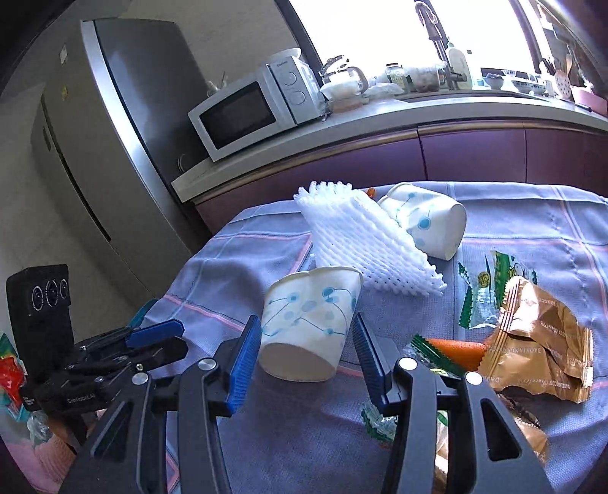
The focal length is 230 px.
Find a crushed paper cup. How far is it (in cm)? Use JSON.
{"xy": [309, 307], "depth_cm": 15.7}
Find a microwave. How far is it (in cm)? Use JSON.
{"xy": [279, 97], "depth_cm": 62.0}
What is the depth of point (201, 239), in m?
0.825
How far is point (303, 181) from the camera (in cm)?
61.3
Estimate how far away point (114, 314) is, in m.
1.140
